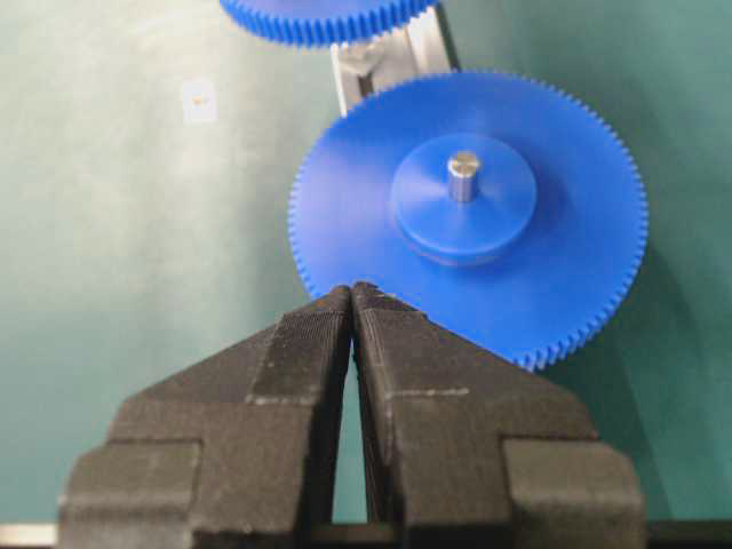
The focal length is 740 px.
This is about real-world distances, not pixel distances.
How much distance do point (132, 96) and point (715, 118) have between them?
32.4cm

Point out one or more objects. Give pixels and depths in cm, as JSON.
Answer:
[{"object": "larger gear", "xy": [469, 219], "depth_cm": 30.2}]

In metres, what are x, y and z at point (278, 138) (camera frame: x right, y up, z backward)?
(-0.046, 0.081, -0.411)

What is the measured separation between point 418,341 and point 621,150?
24.0 centimetres

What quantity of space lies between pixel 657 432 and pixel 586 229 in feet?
0.30

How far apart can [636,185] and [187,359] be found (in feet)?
0.71

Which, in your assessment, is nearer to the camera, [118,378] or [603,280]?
[603,280]

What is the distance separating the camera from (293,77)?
43.0cm

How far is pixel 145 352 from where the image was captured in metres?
0.36

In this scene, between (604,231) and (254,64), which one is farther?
(254,64)

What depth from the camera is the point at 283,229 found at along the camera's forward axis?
15.10 inches

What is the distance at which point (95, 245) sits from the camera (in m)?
0.39

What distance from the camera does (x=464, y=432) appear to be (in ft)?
0.26

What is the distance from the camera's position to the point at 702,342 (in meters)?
0.33

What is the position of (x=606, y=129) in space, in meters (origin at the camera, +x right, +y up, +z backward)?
(0.108, 0.069, -0.326)

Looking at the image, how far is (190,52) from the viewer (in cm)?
44.9

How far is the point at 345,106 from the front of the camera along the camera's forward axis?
39.7cm

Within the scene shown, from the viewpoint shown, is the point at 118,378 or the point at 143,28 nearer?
the point at 118,378
